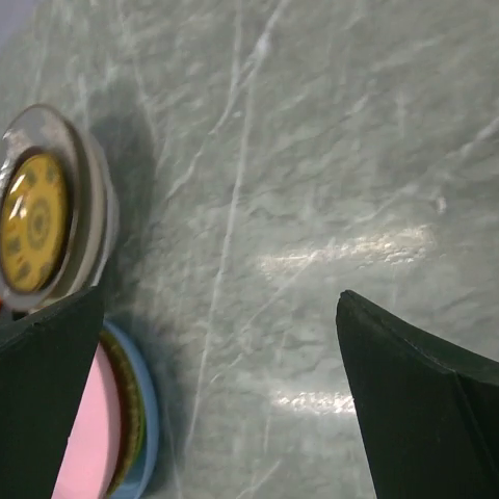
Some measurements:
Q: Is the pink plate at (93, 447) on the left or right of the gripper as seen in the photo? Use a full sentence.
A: Relative to the end effector, the pink plate at (93, 447) falls on the left.
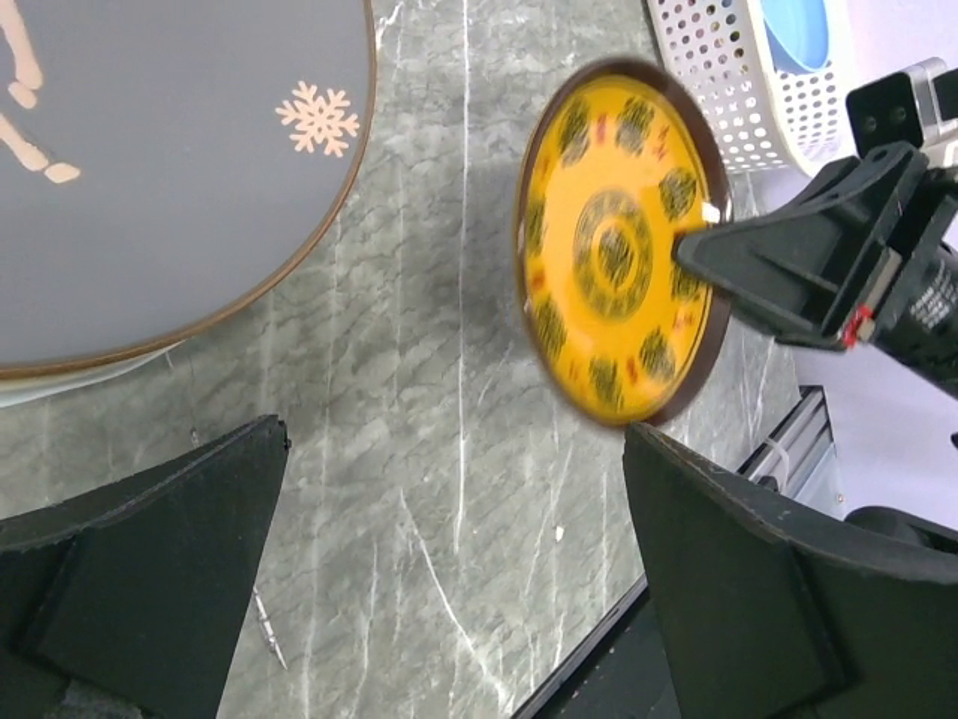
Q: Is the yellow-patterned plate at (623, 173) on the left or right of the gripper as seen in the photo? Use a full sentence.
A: Relative to the end effector, the yellow-patterned plate at (623, 173) falls on the right.
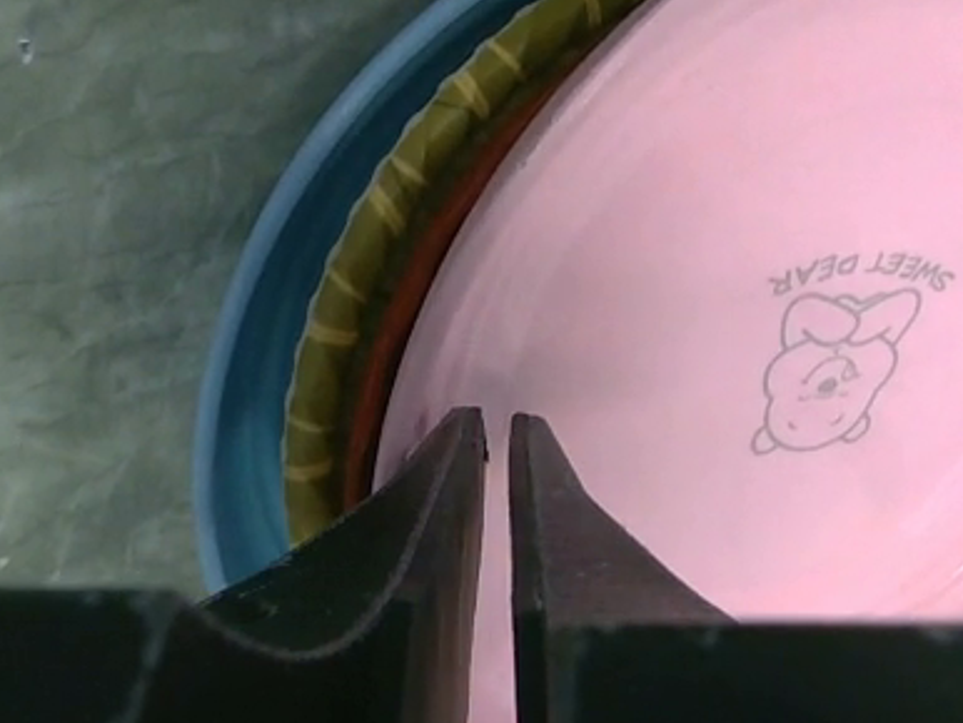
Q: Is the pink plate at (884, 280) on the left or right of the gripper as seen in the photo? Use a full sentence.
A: Relative to the end effector, the pink plate at (884, 280) falls on the right.
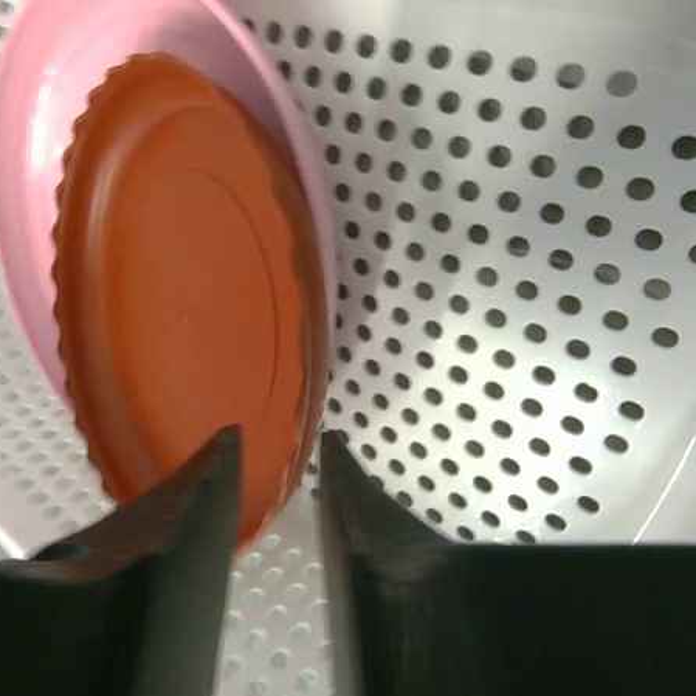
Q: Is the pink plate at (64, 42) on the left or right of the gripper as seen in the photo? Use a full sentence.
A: Relative to the end effector, the pink plate at (64, 42) falls on the left.
